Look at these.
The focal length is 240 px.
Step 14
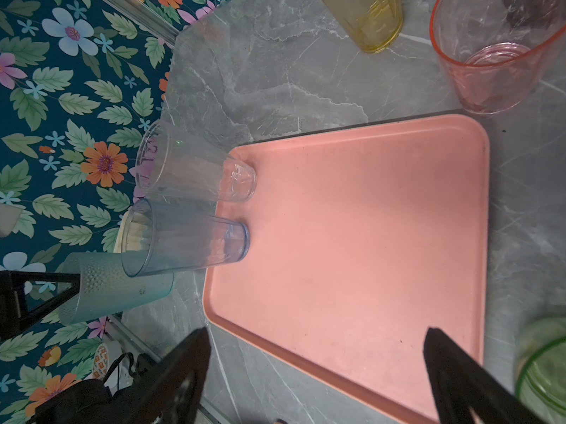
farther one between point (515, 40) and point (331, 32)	Point (331, 32)
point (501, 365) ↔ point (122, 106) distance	85 centimetres
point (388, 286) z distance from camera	24 centimetres
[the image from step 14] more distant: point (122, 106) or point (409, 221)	Point (122, 106)
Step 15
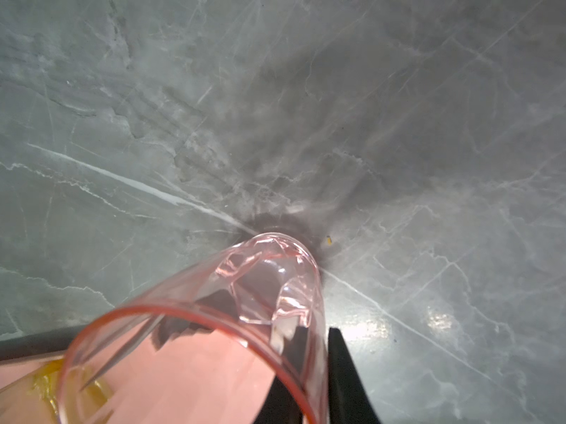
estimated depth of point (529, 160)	11 centimetres
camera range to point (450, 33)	11 centimetres
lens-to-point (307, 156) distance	14 centimetres
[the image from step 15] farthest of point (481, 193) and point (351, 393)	Point (481, 193)
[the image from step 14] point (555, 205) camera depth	16 centimetres
